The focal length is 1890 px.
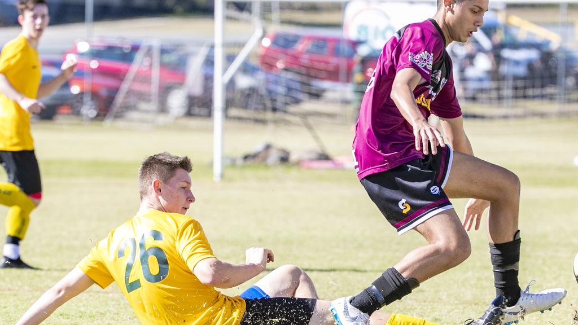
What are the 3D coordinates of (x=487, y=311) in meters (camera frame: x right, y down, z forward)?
(0.98, 0.73, 9.26)

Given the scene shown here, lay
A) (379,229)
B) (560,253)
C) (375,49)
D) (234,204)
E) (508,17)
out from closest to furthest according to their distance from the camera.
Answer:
1. (560,253)
2. (379,229)
3. (234,204)
4. (375,49)
5. (508,17)

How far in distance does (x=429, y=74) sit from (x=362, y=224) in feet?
40.1

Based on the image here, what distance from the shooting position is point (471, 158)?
939 centimetres

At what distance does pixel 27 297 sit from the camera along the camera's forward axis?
12805 mm

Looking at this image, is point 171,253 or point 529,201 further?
point 529,201

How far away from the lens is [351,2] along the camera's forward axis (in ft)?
118

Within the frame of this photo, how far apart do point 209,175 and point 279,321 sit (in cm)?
2297

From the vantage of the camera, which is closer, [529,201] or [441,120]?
[441,120]

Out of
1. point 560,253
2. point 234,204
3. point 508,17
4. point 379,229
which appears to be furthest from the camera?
point 508,17

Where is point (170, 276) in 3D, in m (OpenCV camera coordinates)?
(-0.54, 0.53, 8.69)

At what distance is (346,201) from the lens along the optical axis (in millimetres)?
25821

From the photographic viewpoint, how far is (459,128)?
10362mm

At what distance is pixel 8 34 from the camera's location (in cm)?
7404

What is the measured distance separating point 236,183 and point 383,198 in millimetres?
20621

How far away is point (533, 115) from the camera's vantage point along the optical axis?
4927 cm

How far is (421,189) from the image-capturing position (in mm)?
9058

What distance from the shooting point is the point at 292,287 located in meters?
9.56

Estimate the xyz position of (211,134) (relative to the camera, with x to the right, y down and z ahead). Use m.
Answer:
(-2.14, -0.78, 52.62)

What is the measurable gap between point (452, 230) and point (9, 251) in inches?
270

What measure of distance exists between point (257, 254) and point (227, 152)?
31299mm

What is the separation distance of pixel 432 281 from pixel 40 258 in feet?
12.1

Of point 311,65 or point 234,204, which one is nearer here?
point 234,204
